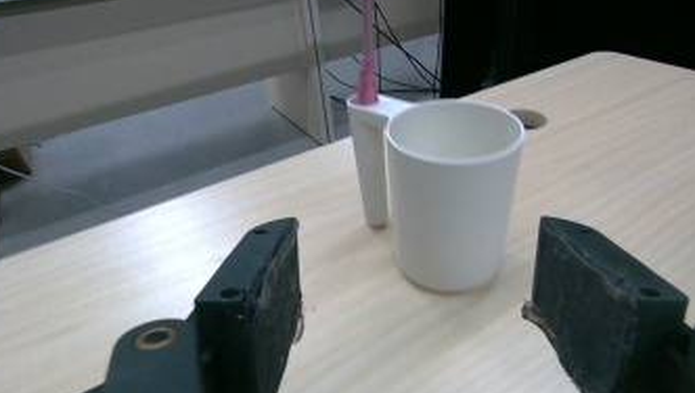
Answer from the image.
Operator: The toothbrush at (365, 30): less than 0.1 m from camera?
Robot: No
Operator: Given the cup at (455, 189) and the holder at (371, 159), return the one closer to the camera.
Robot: cup
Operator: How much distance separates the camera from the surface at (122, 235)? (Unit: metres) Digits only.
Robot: 0.367
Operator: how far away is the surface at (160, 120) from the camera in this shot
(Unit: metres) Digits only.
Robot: 2.271
